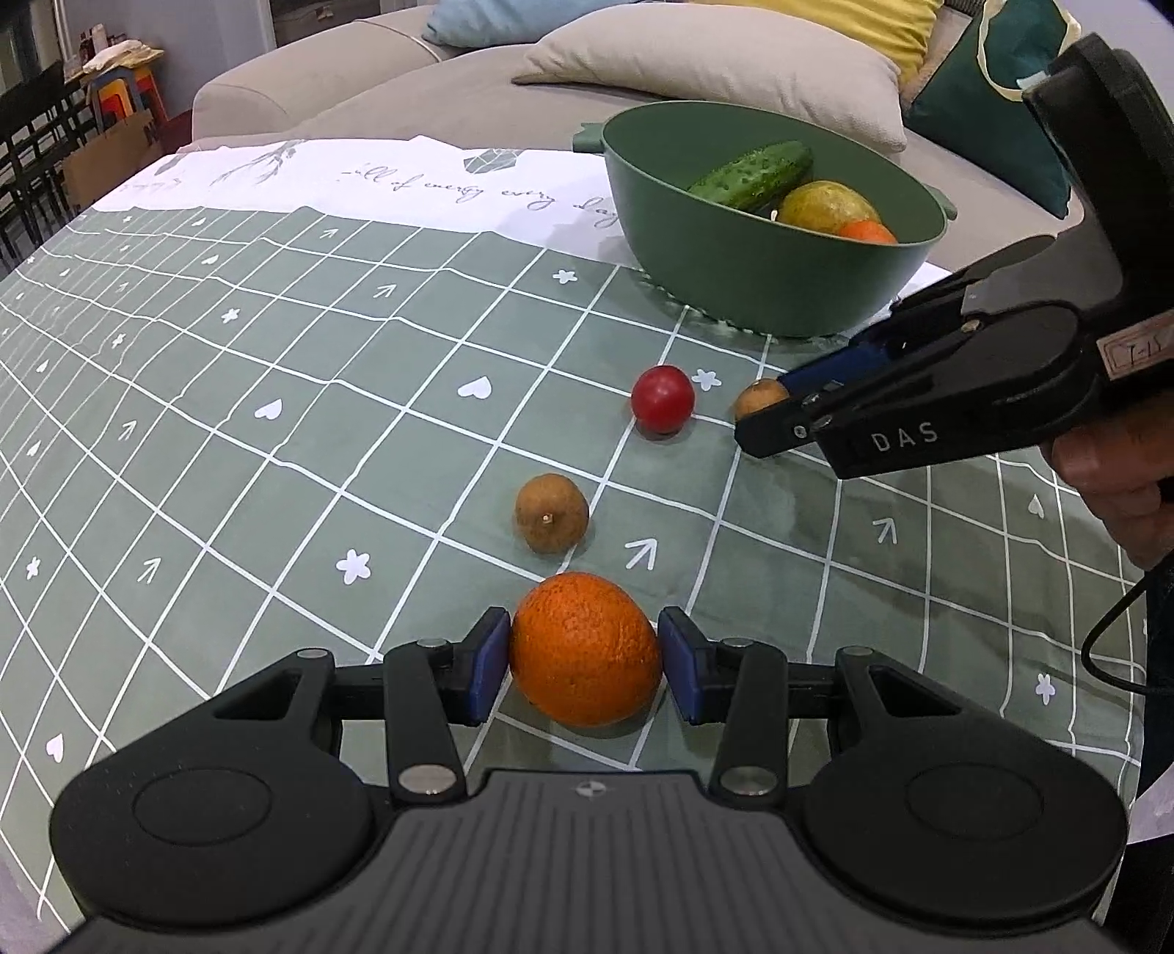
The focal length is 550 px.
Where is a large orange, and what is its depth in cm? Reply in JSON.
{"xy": [585, 654], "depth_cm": 13.6}
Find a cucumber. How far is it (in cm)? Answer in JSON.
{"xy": [764, 173], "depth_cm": 28.1}
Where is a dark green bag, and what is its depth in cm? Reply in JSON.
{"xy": [972, 111], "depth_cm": 44.5}
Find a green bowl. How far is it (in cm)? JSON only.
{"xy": [756, 273], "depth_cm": 21.6}
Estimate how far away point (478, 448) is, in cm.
22.4
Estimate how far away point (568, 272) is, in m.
0.298
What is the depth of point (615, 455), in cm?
22.4
